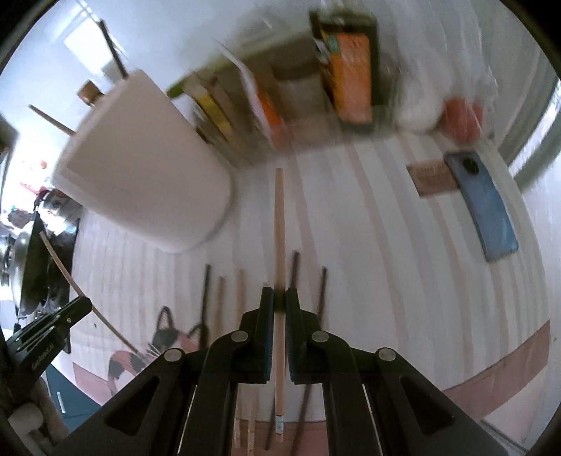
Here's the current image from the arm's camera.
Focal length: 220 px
Please verify whether the lens is less than 50cm from the spot at x=221, y=115. Reply YES or NO.
YES
Tell which is farther away: the spot at x=414, y=116 or the spot at x=121, y=293.
The spot at x=121, y=293
Compared with the spot at x=144, y=357, is the spot at x=101, y=300 farther from the camera? Reply YES or NO.
YES
Estimate depth: the spot at x=132, y=309. Answer in centimetres.
28.5cm
Give me the depth of the spot at x=334, y=195. Answer in centimetres.
25.3cm
